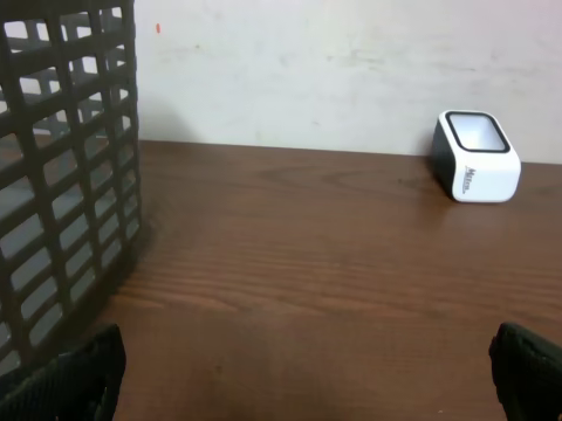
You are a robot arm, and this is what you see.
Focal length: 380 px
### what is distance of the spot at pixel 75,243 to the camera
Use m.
0.251 m

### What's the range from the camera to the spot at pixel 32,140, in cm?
19.7 cm

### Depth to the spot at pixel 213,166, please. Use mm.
556 mm

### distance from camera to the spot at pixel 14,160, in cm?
19.3 cm

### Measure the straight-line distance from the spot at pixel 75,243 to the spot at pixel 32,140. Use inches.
3.1 in

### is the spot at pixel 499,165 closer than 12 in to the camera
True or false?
false

